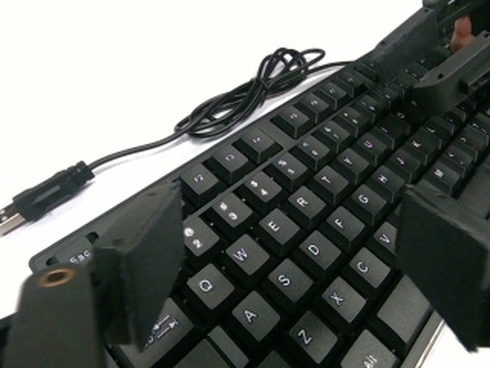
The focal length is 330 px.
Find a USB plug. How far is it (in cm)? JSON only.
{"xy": [37, 200], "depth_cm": 14.8}
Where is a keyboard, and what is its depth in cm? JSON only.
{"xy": [294, 295], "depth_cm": 12.6}
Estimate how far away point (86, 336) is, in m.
0.052
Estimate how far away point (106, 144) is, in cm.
18.5
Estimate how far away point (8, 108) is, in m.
0.193
